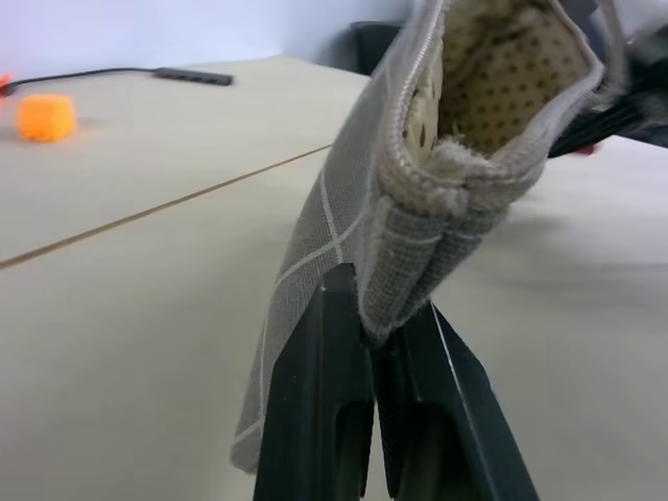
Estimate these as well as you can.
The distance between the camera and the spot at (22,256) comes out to 237 mm.
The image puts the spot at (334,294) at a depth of 70 mm.
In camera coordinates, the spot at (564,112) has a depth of 73 mm.
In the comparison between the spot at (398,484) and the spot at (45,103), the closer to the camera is the spot at (398,484).
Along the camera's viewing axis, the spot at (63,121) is 377 mm out.
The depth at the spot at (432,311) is 70 mm.
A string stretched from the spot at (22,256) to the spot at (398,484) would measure 259 mm.
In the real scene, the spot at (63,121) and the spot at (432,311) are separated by 428 mm, point to point.
